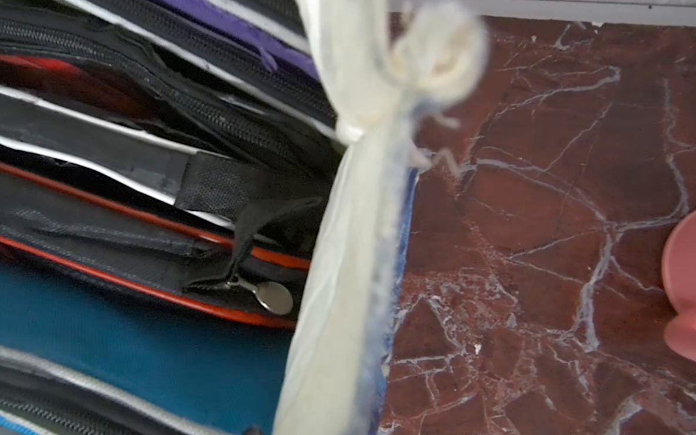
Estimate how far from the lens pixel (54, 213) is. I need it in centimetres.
roughly 12.5 cm
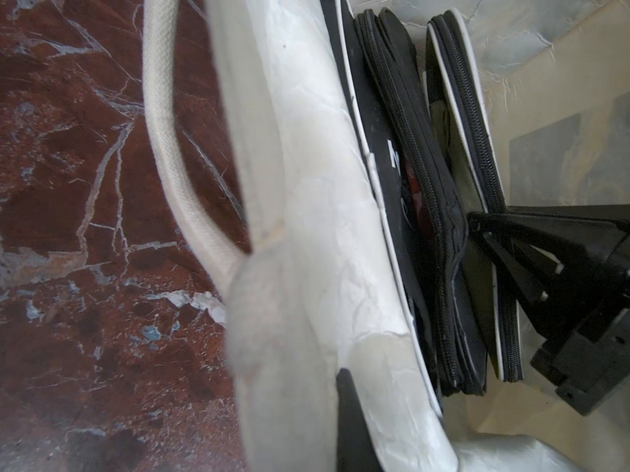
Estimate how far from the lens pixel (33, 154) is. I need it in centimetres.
roughly 16.4 cm
